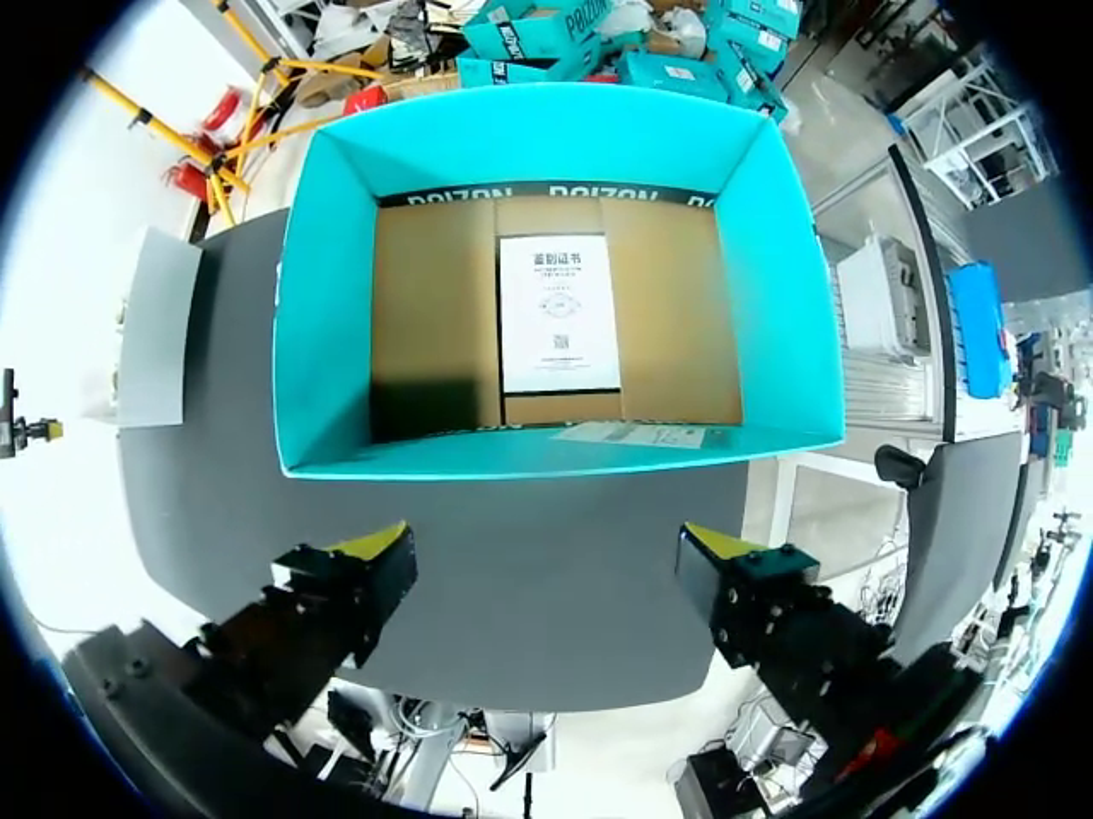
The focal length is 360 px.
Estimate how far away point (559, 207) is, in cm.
34.2
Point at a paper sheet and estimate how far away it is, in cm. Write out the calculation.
Location: (557, 309)
Edge pixels: (498, 317), (613, 312)
Size in pixels = √((613 - 498)² + (317 - 312)²) = 115 px
True size ≈ 11.3 cm
Depth = focal length · true size / size in pixels = 360 · 11.3 / 115 = 35.4 cm
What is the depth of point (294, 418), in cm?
20.8
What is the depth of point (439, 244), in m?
0.34
